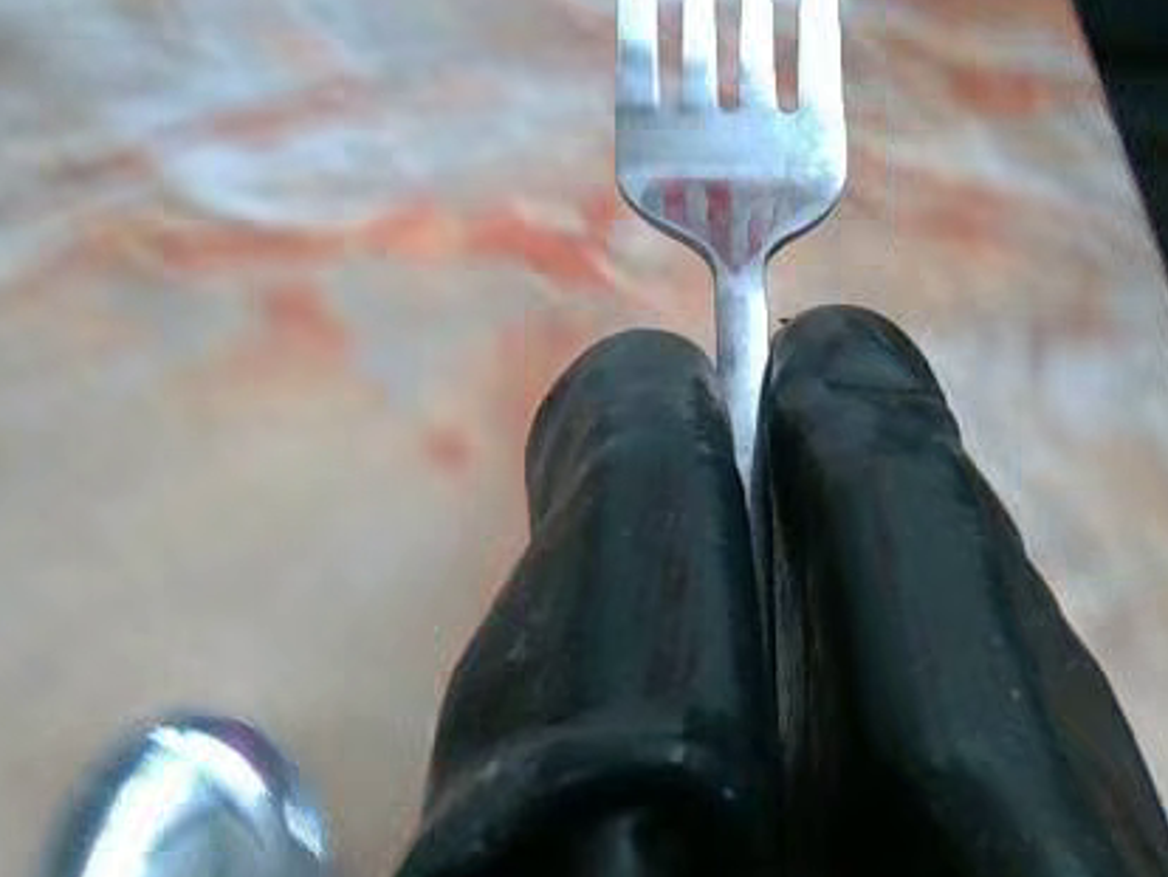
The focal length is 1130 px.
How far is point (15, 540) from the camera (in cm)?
22.6
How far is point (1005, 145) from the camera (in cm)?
39.2
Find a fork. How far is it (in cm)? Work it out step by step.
Pixel: (740, 176)
Edges: (616, 173), (844, 173)
Size in the image = 844 - 616 = 228 px
Physical size: about 2.3 cm
Depth = focal length * physical size / size in the image = 1130 * 2.3 / 228 = 11.4 cm
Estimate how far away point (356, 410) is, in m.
0.262
